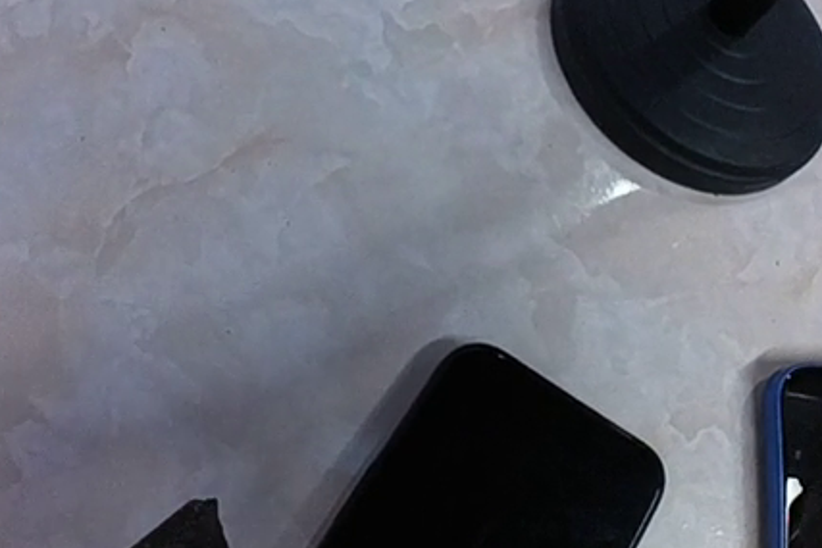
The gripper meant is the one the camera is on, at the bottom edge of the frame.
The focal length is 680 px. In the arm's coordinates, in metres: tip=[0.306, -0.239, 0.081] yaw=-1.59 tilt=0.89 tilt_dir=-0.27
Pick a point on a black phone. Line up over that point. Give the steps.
Black phone: at (482, 541)
Going straight down, the gripper lands at: (437, 516)
Error right in the picture ≈ 0.011 m
Error up in the picture ≈ -0.007 m
Picture right, in the arm's axes = (cos(yaw), sin(yaw)) = (cos(-1.59), sin(-1.59)) = (-0.019, -1.000)
Picture up, in the arm's axes = (-sin(yaw), cos(yaw)) = (1.000, -0.019)
Move = error right × picture right + error up × picture up = 0.011 × (-0.019, -1.000) + (-0.007) × (1.000, -0.019) = (-0.007, -0.011) m
New position = tip + move = (0.306, -0.239) + (-0.007, -0.011) = (0.299, -0.250) m
Distance to move = √((-0.007)² + (-0.011)²) = 0.013 m
Lined up before moving (within 0.02 m)? 0.013 < 0.02, so yes
